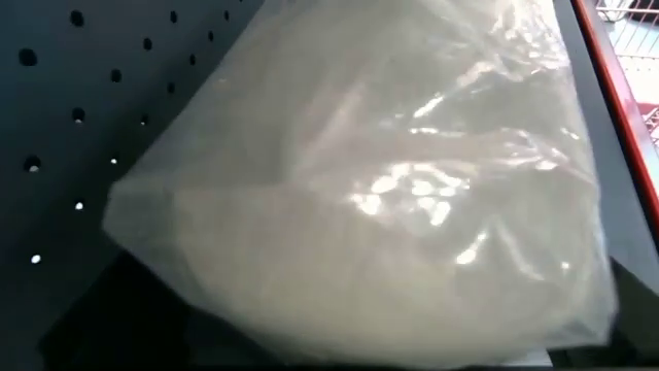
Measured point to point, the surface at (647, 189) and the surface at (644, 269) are 2.4 inches apart.
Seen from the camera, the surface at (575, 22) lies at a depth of 13.8 inches.
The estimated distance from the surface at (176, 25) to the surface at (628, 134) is 13.2 inches.
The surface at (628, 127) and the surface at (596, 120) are 0.9 inches apart.
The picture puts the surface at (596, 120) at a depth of 10.6 inches.
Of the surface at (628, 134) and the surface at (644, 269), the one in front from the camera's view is the surface at (644, 269).
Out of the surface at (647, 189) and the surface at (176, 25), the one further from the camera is the surface at (647, 189).
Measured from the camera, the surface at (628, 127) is 10.2 inches away.
